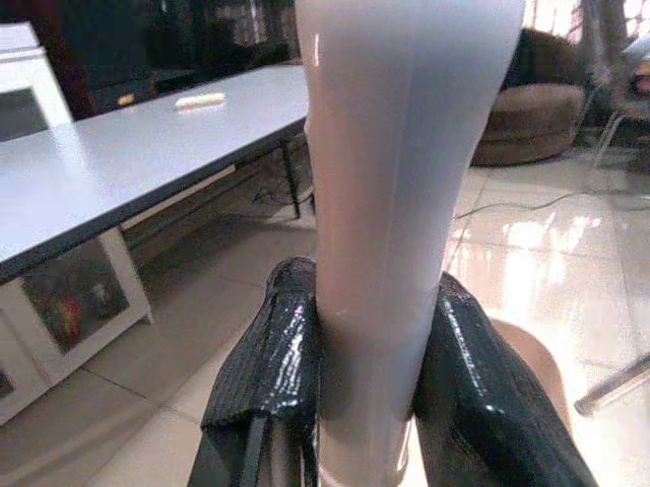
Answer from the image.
Input: How much farther from the viewer is the spot at [46, 307] than the spot at [349, 286] in metres?
Output: My estimate is 0.980 m.
Input: Which sits in front relative to the camera, the spot at [463, 304] or the spot at [25, 390]?
Output: The spot at [463, 304], it seems.
Input: Estimate depth: the spot at [386, 324]. (in metres)
Output: It's roughly 0.066 m from the lens.
Input: Camera distance of the spot at [380, 360] in metres?
Output: Around 0.070 m.
